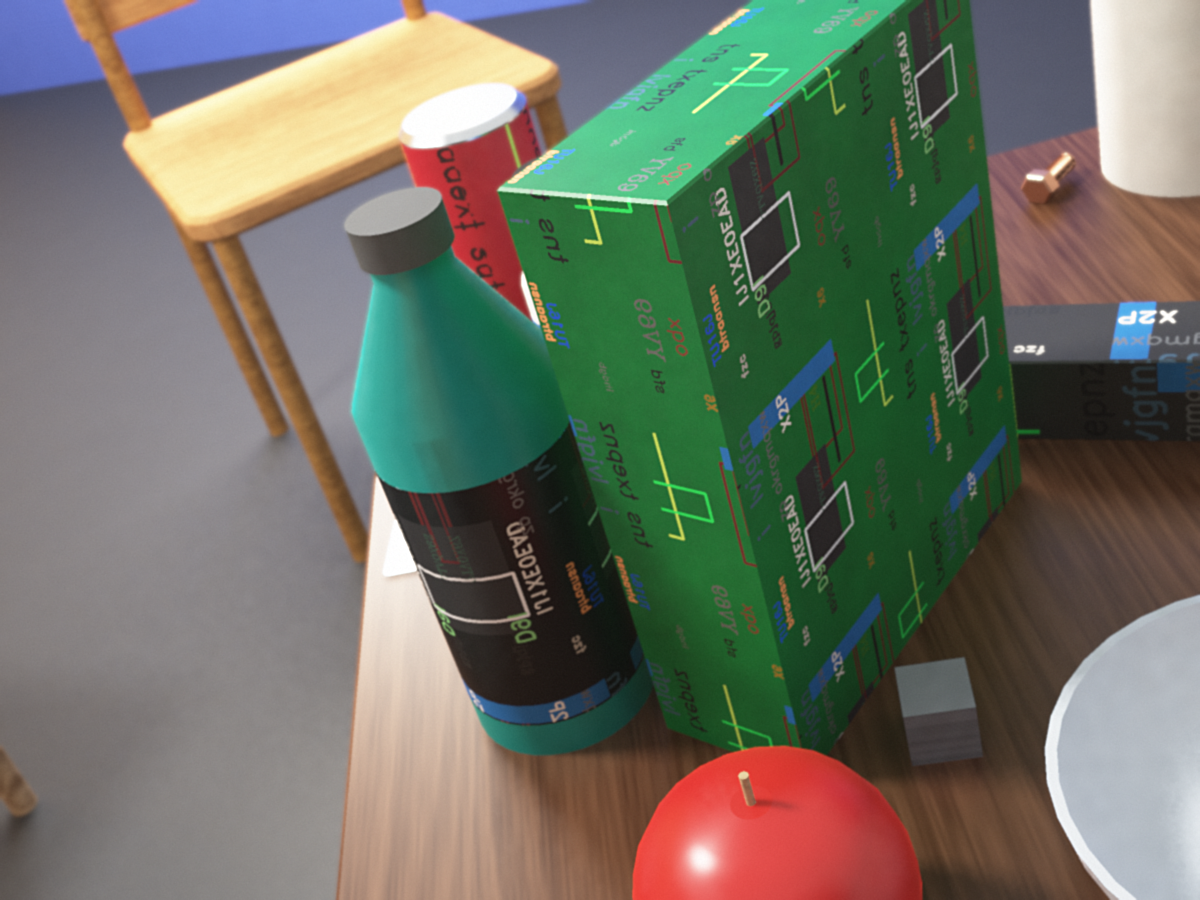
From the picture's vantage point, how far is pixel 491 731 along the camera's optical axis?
504mm

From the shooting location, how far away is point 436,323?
1.371ft

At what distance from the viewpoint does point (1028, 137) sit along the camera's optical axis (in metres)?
2.163

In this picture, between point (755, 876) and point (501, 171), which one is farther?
point (501, 171)

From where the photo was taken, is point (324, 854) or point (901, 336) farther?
point (324, 854)

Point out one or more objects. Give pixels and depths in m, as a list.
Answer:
- bolt [1047, 180]: 0.721 m
- cube [939, 712]: 0.437 m

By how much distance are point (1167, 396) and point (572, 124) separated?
2255 mm

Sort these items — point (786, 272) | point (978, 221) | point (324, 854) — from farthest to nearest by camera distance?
point (324, 854), point (978, 221), point (786, 272)

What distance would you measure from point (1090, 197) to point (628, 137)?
418 millimetres

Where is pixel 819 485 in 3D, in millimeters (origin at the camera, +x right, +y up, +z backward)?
(66, -11, -427)

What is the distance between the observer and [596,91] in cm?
281.1

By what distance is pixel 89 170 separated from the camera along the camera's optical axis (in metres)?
3.227

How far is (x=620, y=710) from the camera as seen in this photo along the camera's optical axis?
1.621 feet

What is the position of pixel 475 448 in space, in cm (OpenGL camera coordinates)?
(-3.7, 0.0, -42.4)

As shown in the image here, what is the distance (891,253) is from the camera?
0.437 meters

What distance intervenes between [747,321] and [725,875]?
0.470 ft

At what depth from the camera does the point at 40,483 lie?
6.728 ft

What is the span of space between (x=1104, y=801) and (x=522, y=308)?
41.0 centimetres
